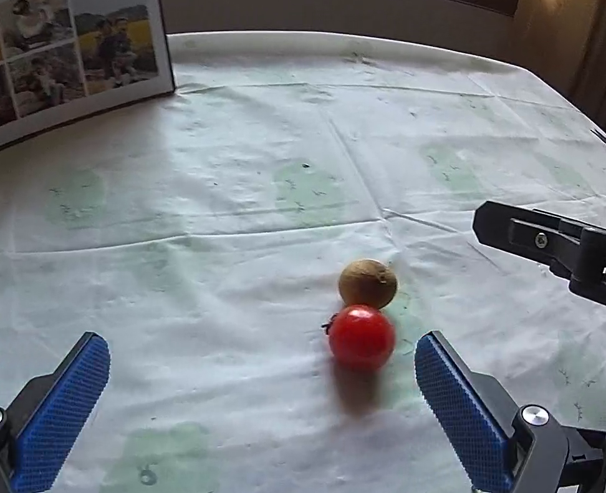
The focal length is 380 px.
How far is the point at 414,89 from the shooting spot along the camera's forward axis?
38.4 cm

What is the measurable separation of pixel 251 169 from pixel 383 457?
0.631 ft

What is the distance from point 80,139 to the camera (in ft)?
0.853

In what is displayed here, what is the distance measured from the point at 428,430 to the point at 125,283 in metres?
0.161

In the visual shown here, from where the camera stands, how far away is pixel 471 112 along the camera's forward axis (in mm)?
369

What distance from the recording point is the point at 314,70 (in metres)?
0.380

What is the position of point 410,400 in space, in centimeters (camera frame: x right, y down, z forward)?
(4.9, 6.9, 15.7)

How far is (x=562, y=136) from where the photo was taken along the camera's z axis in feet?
1.238

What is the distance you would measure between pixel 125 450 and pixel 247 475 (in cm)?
4.9

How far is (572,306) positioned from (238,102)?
0.306 m

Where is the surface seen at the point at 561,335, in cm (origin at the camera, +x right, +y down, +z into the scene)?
(15.5, 5.4, 18.6)

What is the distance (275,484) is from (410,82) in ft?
1.339

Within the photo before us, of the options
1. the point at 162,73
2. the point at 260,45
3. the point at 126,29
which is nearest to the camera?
the point at 126,29

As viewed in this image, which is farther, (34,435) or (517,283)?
(517,283)

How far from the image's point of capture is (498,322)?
0.190 m

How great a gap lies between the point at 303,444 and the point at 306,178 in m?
0.167

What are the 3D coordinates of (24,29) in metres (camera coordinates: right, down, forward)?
(-0.224, -0.179, 0.214)

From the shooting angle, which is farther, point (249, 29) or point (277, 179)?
point (249, 29)

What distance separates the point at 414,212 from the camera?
0.242 meters

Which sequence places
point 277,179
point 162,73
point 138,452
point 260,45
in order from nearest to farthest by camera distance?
point 138,452 → point 277,179 → point 162,73 → point 260,45

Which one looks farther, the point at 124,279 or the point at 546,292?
the point at 546,292

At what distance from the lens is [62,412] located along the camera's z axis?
0.239 ft

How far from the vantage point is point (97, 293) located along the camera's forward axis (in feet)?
0.564
